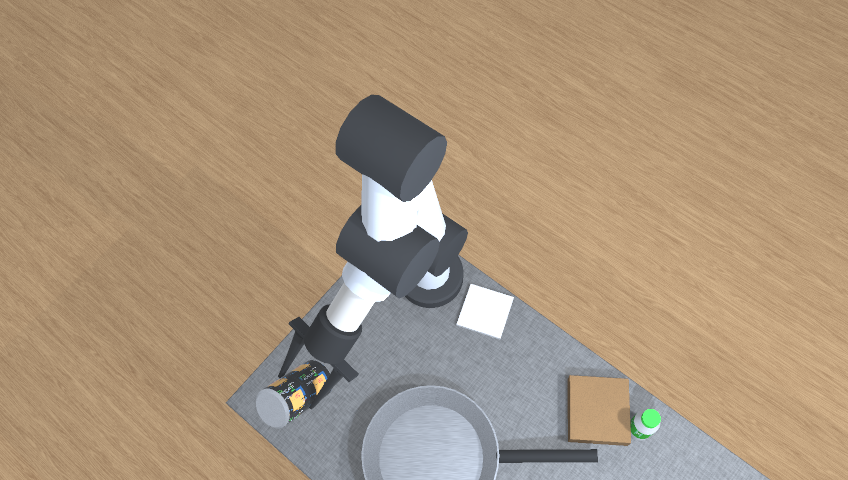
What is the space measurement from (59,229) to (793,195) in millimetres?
2450

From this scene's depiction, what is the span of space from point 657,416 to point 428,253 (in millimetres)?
535

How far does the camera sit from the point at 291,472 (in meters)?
2.184

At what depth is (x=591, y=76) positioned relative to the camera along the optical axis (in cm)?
271.2

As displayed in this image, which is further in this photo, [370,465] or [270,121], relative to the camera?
[270,121]

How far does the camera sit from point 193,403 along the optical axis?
228.0cm

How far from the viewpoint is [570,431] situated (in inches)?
52.36

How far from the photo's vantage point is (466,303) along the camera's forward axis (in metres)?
1.463

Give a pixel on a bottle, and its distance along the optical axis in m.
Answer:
(645,424), 1.272 m

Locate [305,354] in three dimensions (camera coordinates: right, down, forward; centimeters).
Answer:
(-22.7, 21.9, 144.2)

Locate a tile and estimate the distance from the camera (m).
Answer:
(485, 311), 1.454 m

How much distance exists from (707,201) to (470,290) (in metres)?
1.337

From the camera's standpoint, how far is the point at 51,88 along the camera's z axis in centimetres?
279.4

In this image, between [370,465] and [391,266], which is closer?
[391,266]

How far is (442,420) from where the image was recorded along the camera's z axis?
1375 millimetres

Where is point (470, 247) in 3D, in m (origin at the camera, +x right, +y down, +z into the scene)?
(0.151, 0.024, 2.454)

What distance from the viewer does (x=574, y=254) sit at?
2428 mm

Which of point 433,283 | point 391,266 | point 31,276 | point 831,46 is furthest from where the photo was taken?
point 831,46

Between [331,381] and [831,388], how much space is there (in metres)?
1.727
